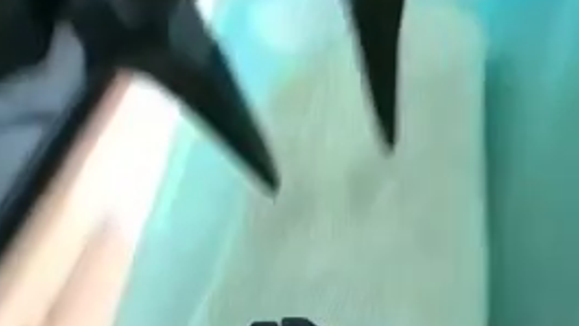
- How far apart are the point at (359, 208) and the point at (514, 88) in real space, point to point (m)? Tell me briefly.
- approx 0.082 meters
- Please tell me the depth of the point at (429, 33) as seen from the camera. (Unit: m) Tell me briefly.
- About 0.346 meters from the camera.
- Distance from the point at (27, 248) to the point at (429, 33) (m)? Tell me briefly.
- It's about 0.305 meters.
